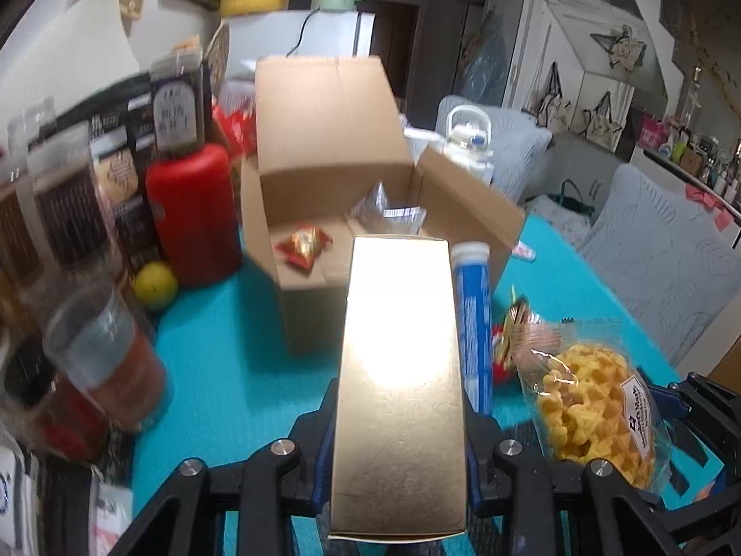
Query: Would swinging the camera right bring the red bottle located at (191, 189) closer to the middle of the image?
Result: No
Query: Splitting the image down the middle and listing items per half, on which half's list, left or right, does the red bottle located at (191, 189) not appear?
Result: Right
